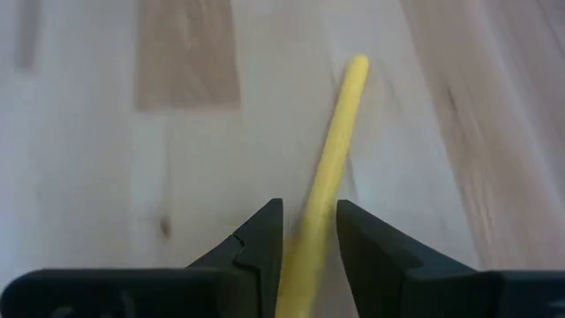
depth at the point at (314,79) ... 13 cm
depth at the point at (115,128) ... 12 cm
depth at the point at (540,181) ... 13 cm
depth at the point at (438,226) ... 12 cm
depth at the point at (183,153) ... 12 cm
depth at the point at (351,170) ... 12 cm
